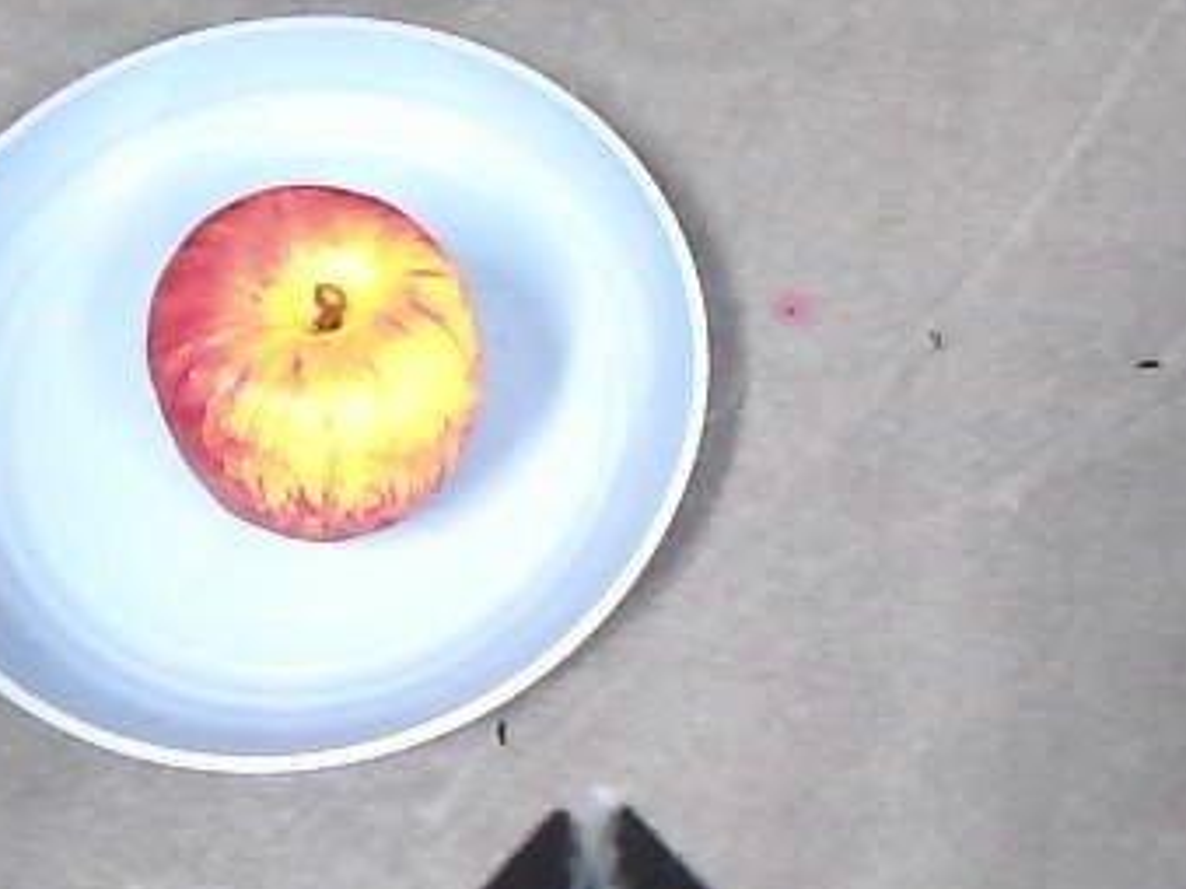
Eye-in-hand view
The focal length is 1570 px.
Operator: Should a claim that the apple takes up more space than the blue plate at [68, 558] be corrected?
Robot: Yes.
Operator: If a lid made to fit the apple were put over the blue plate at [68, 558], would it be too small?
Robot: Yes.
